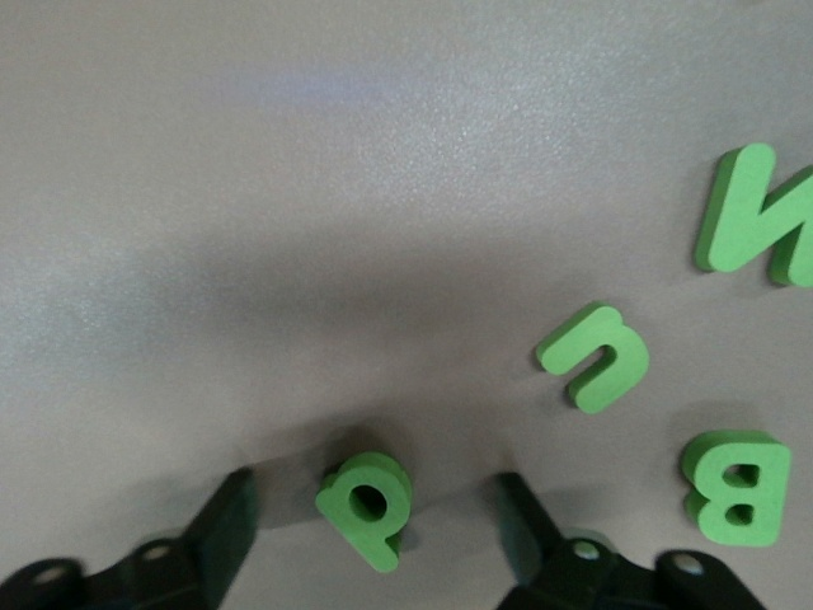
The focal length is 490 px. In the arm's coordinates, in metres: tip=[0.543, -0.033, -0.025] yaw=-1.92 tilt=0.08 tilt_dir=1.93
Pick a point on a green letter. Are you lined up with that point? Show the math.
Green letter: at (369, 506)
Spot straight below the gripper: (376, 486)
Offset right in the image ≈ 0.000 m
Offset up in the image ≈ 0.003 m
Image right, in the arm's axes = (cos(yaw), sin(yaw)) = (cos(-1.92), sin(-1.92)) = (-0.342, -0.940)
Image up, in the arm's axes = (-sin(yaw), cos(yaw)) = (0.940, -0.342)
Move = offset right * image right + offset up * image up = 0.000 * (-0.342, -0.940) + 0.003 * (0.940, -0.342) = (0.003, -0.001) m
Goal = tip + move = (0.543, -0.033) + (0.003, -0.001) = (0.546, -0.034) m
Length of the move = sqrt(0.003^2 + (-0.001)^2) = 0.003 m
Lined up (within 0.02 m)? 0.003 < 0.02, so yes
